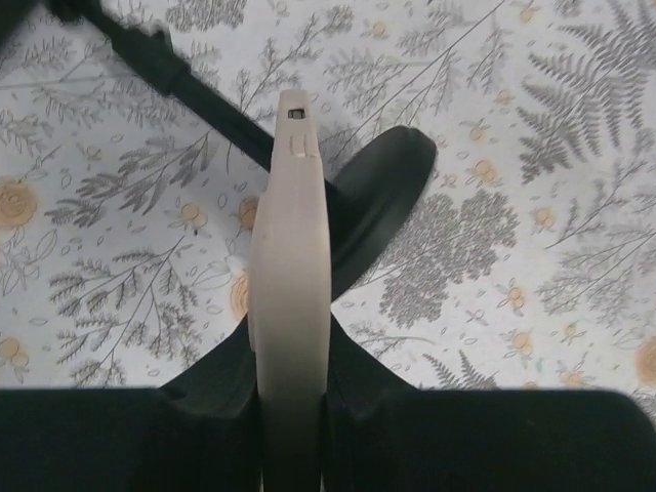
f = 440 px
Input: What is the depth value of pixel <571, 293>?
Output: 345 mm
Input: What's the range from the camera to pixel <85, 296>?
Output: 263 mm
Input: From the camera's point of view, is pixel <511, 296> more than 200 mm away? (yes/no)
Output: yes
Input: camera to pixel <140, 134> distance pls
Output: 262 mm
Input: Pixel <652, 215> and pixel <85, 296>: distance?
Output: 415 mm
